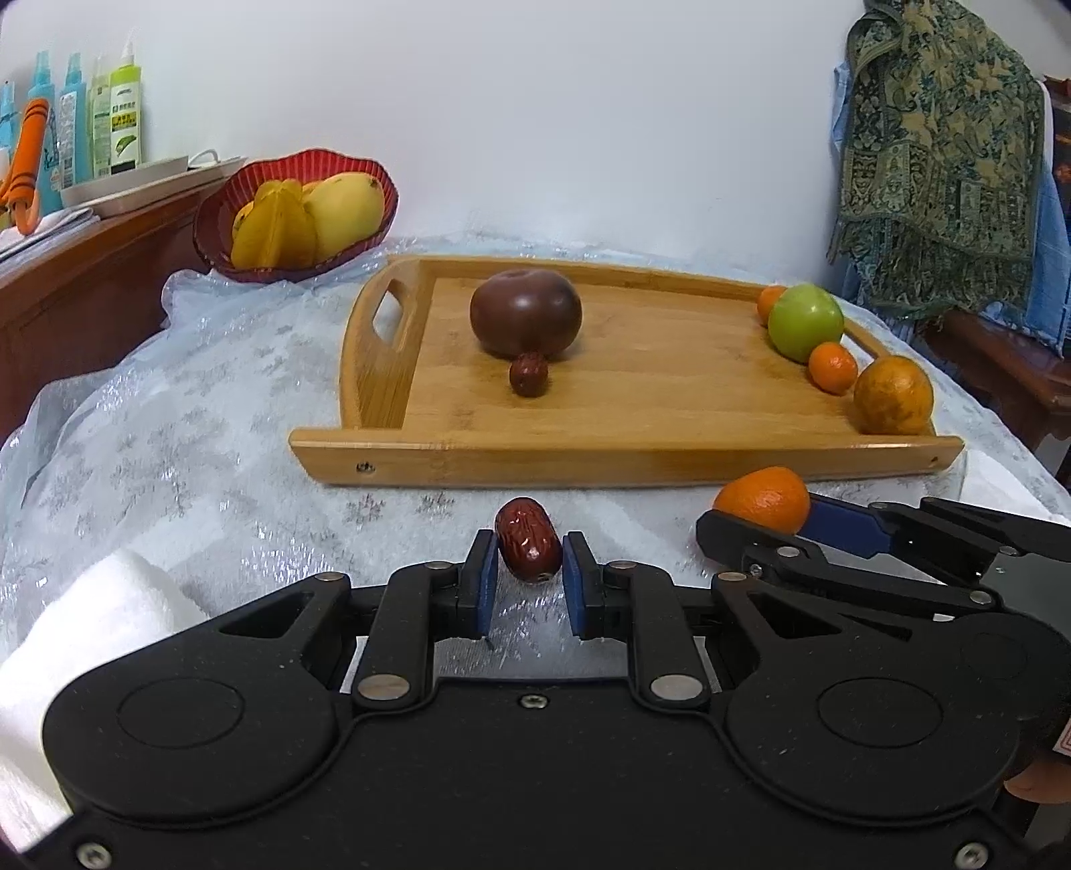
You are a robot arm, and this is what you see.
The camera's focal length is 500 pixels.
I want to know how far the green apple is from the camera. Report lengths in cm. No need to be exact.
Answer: That's 31 centimeters.
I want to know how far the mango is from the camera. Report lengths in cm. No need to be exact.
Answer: That's 40 centimeters.
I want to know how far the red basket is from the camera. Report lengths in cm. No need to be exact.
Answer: That's 43 centimeters.
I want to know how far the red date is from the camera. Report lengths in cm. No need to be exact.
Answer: That's 25 centimeters.
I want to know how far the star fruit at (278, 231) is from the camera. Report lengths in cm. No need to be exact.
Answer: That's 37 centimeters.
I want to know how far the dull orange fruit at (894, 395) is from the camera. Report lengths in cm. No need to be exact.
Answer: That's 23 centimeters.
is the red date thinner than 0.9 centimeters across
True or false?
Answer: False.
